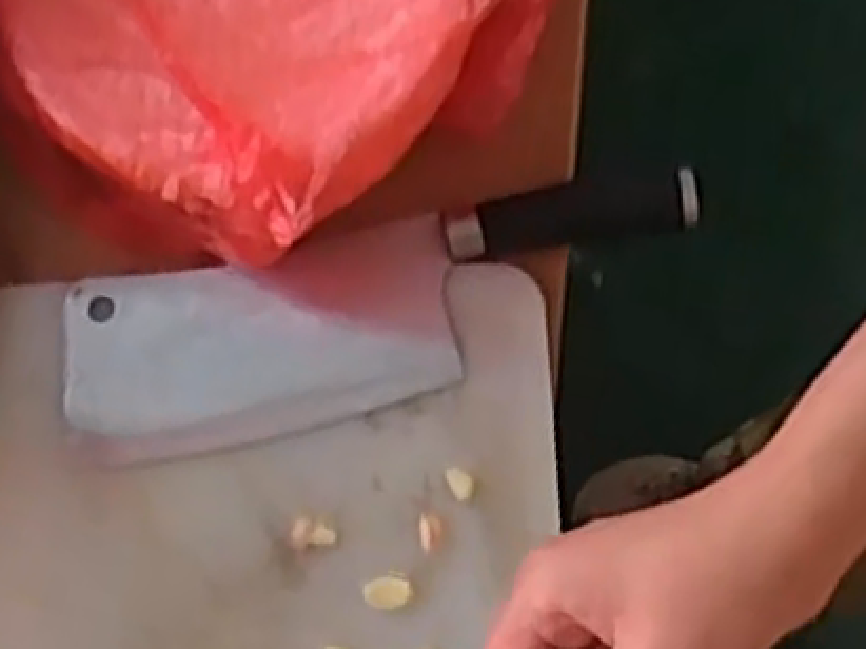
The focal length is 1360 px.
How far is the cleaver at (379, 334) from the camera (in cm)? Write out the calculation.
Edge pixels: (64, 355), (699, 219)
Physical size ~ 29.0 cm
Apparent size = sqrt((699 - 64)**2 + (355 - 219)**2) = 649 px
Distance = focal length * physical size / apparent size = 1360 * 29.0 / 649 = 60.8 cm
